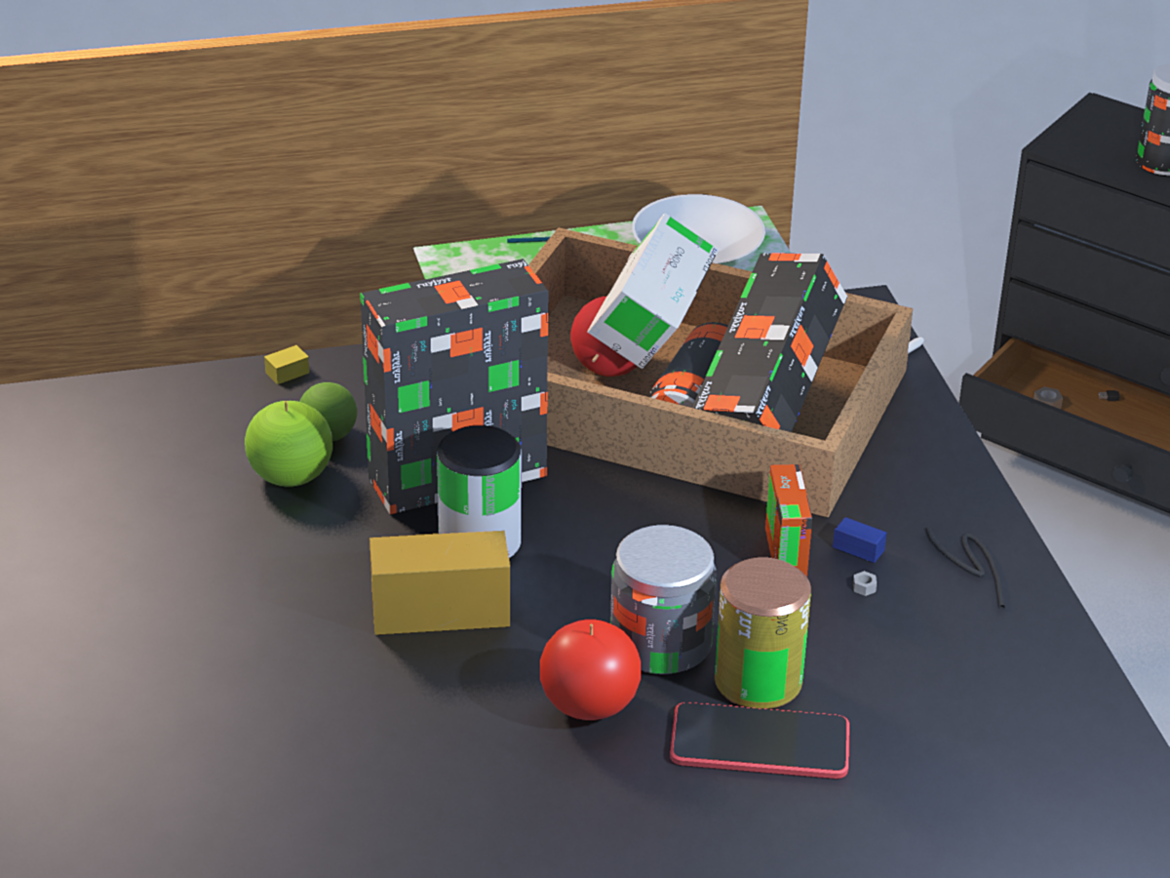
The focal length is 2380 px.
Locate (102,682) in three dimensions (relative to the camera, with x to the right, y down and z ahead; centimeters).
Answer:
(-40.6, 20.5, 200.6)

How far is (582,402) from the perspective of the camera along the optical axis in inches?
88.16

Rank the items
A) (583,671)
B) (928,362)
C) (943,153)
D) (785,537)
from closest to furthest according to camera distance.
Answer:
(583,671)
(785,537)
(928,362)
(943,153)

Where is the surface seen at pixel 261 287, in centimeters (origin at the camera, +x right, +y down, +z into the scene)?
(-37.6, -17.6, 276.8)

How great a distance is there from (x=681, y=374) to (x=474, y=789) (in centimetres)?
51.8

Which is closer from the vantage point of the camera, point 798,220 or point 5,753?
point 5,753

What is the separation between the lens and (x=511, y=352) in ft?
7.038

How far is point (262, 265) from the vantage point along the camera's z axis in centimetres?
275.2

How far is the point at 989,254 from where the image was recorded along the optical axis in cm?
431.5

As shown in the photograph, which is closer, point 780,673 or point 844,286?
point 780,673

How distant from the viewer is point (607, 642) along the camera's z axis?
194.4 centimetres

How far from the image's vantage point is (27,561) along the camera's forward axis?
2.133m

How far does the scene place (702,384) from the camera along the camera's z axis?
2225 mm

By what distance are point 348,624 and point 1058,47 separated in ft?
10.818

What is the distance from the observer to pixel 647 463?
2.250 meters

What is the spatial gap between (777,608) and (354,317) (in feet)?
3.379

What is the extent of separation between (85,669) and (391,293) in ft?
1.385
